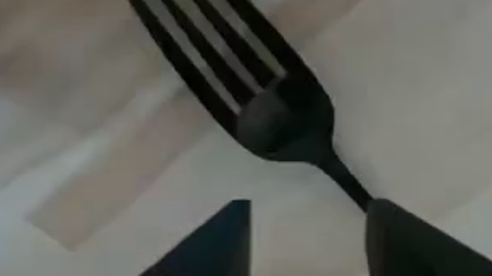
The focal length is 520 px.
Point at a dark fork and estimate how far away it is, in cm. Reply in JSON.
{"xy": [281, 120], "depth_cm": 12.3}
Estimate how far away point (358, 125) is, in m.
0.142
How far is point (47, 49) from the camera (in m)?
0.116
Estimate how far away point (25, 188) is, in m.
0.130
